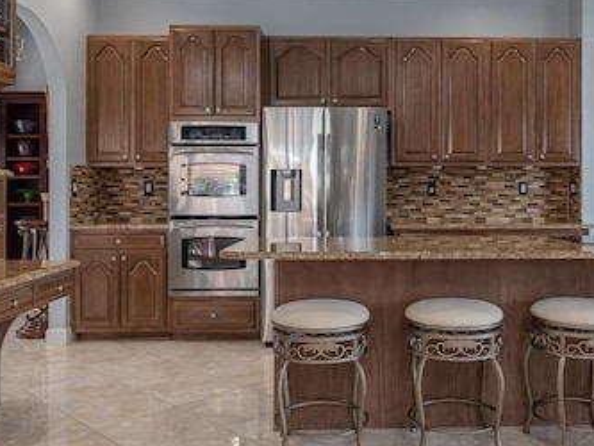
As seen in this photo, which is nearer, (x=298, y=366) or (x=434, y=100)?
(x=298, y=366)

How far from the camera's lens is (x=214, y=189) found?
15.2ft

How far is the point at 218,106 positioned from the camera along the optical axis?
4.63 meters

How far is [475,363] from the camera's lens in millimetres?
2898

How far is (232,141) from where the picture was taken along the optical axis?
4.60 meters

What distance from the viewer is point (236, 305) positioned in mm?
4683

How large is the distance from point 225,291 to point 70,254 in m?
1.23

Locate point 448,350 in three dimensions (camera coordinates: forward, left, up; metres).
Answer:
(2.50, -0.64, -0.53)

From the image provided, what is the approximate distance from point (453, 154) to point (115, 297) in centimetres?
294

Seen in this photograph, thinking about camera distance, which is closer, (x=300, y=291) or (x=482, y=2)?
(x=300, y=291)

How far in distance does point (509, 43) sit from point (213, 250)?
9.59 feet

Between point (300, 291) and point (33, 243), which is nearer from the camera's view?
point (300, 291)

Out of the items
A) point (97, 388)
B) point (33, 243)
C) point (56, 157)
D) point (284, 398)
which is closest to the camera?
point (284, 398)

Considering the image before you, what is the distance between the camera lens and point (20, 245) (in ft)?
27.1

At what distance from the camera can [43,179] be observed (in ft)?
26.6

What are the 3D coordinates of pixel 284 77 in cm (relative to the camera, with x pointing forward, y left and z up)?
(484, 10, 120)

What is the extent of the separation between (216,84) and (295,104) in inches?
26.2

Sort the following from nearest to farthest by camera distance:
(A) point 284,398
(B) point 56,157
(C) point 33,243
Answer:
1. (A) point 284,398
2. (B) point 56,157
3. (C) point 33,243

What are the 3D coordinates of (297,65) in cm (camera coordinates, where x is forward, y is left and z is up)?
(483, 0, 131)

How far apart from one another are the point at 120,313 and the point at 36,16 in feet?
7.36

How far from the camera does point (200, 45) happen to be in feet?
15.1

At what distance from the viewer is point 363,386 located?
256 cm

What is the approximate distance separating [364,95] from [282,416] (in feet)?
9.79
